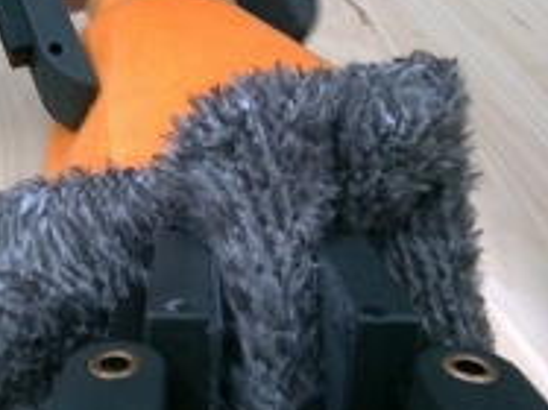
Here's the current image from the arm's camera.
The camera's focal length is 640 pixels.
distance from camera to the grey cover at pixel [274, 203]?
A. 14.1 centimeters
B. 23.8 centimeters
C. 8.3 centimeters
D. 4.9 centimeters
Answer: C.
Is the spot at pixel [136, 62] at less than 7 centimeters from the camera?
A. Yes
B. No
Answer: B.
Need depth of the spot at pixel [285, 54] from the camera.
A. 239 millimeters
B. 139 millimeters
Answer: B.
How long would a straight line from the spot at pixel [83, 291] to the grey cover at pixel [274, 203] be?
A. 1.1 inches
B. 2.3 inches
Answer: A.
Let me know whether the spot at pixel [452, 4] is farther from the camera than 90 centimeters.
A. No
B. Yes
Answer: A.
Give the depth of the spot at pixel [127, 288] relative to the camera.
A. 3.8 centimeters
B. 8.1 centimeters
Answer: B.
